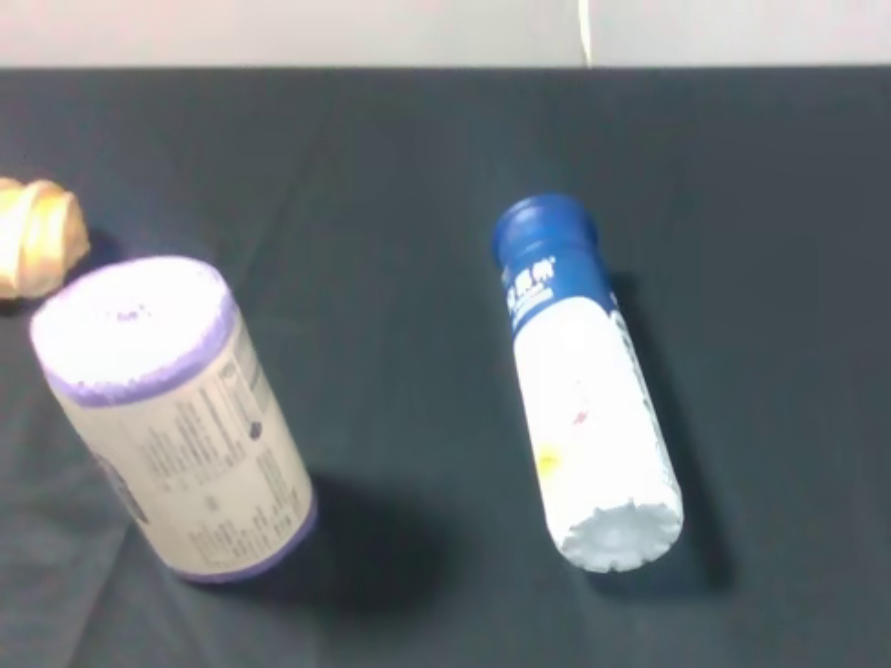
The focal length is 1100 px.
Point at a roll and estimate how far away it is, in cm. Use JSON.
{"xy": [174, 420], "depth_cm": 35.5}
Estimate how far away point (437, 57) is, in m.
0.692
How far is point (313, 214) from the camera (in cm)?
58.9
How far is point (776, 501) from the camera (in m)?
0.442
